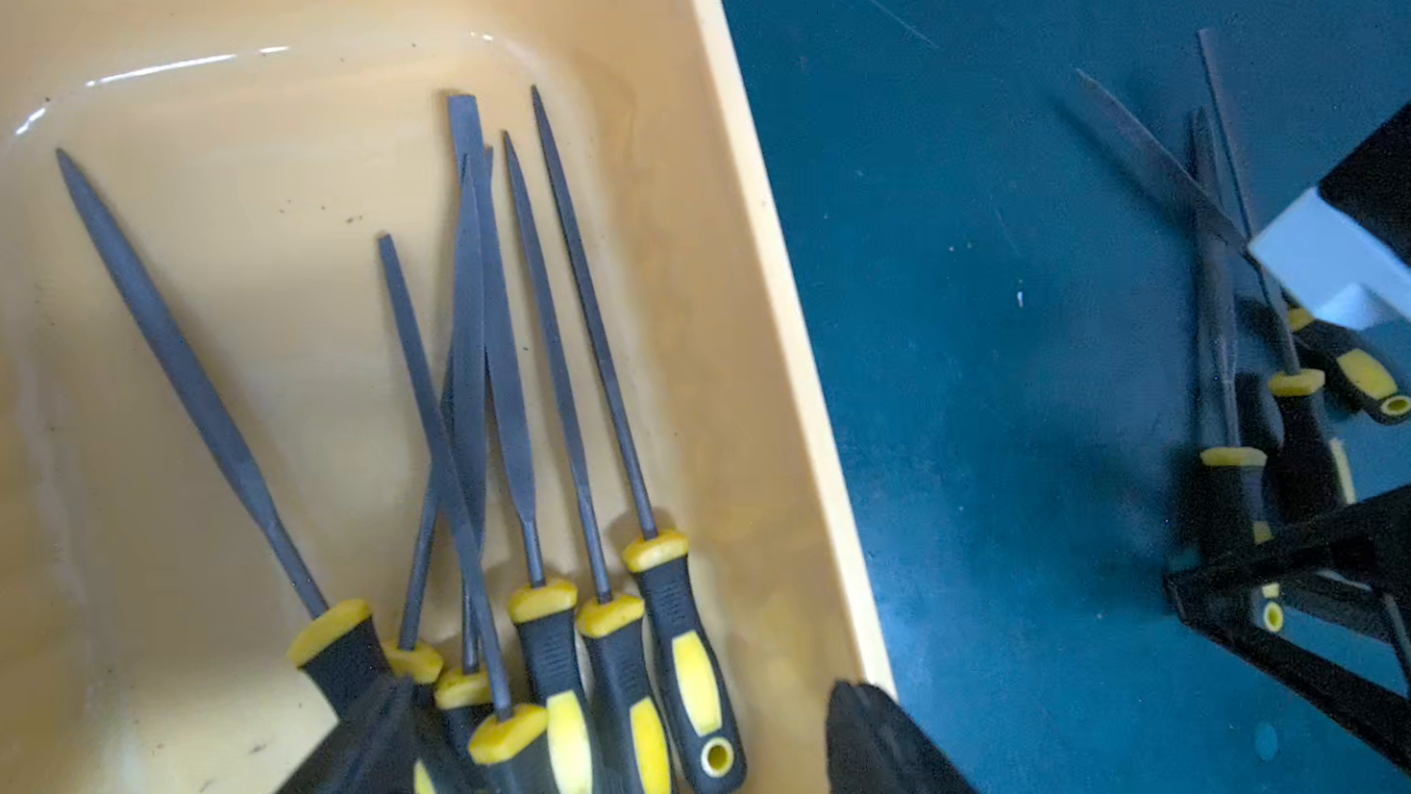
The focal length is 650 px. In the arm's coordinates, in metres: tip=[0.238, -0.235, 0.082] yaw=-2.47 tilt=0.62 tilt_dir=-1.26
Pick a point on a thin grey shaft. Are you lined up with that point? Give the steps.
Thin grey shaft: at (546, 135)
Going straight down, the gripper lands at: (570, 617)
Error right in the image ≈ -0.007 m
Error up in the image ≈ 0.114 m
Image right, in the arm's axes = (cos(yaw), sin(yaw)) = (cos(-2.47), sin(-2.47)) = (-0.783, -0.622)
Image up, in the arm's axes = (-sin(yaw), cos(yaw)) = (0.622, -0.783)
Move = error right * image right + error up * image up = -0.007 * (-0.783, -0.622) + 0.114 * (0.622, -0.783) = (0.076, -0.085) m
New position = tip + move = (0.238, -0.235) + (0.076, -0.085) = (0.314, -0.320) m
Distance to move = sqrt(0.076^2 + (-0.085)^2) = 0.114 m
Lined up (within 0.02 m)? 0.114 >= 0.02, so no
